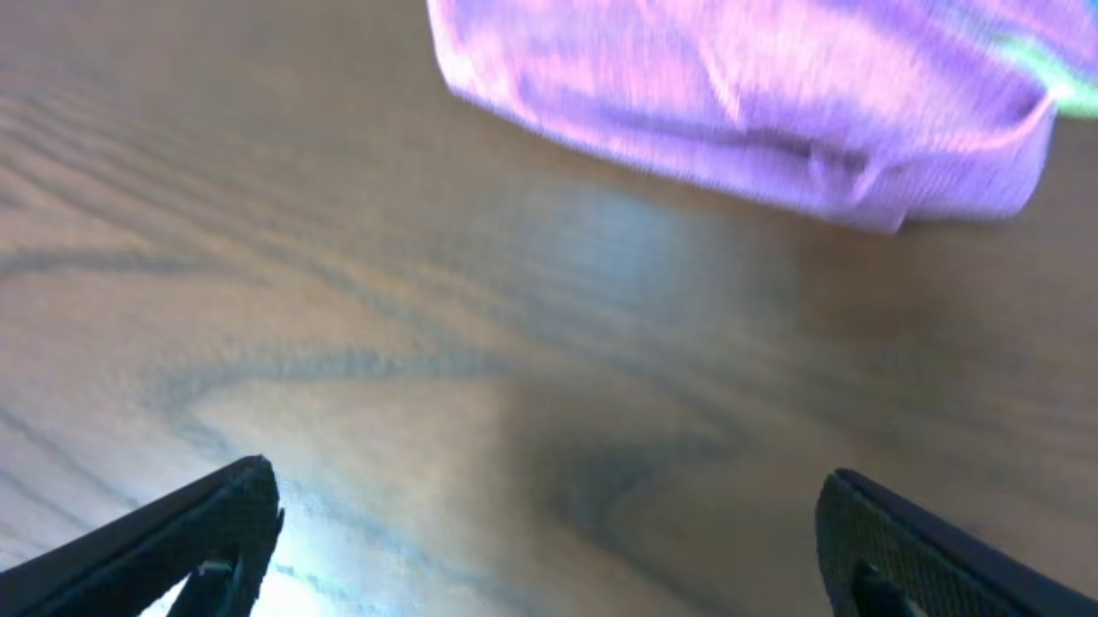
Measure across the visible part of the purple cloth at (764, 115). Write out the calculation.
Physical size ≈ 17.5 cm
Endpoints: (503, 115), (1054, 115)
Size in pixels = 1054 − 503 = 551 px
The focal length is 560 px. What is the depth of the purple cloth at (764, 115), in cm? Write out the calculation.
Depth = focal length × physical size ÷ size in pixels = 560 × 17.5 ÷ 551 = 17.8 cm
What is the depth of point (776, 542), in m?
0.169
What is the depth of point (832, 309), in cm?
19.5
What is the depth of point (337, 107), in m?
0.223
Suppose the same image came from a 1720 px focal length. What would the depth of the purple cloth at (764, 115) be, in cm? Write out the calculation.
Depth = focal length × physical size ÷ size in pixels = 1720 × 17.5 ÷ 551 = 54.6 cm
